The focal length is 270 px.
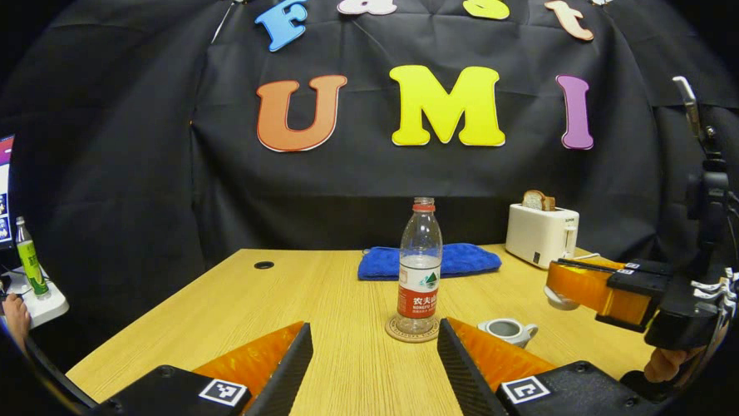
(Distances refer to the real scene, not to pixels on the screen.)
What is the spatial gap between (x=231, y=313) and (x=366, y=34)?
979mm

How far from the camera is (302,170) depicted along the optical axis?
2.532 feet

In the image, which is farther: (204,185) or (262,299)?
(204,185)

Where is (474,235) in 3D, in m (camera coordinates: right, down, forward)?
(0.325, 0.093, 0.776)

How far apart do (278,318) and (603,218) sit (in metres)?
0.957

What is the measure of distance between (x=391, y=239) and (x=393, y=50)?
697mm

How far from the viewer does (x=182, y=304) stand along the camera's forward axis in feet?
1.254

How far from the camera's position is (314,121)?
0.767 m

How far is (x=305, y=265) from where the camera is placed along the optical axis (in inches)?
25.56

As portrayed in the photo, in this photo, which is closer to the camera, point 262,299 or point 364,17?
point 262,299

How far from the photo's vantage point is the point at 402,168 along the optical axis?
0.762 m

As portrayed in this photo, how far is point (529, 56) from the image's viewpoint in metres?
0.650

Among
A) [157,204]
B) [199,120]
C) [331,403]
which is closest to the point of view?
[331,403]

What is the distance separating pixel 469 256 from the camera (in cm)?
58.8

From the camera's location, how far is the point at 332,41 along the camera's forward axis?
0.753 meters

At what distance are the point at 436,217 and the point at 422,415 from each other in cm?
64.0

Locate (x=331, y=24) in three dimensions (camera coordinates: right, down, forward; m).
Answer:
(-0.146, -0.763, 0.749)

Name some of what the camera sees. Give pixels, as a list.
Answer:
- lid [559,299]
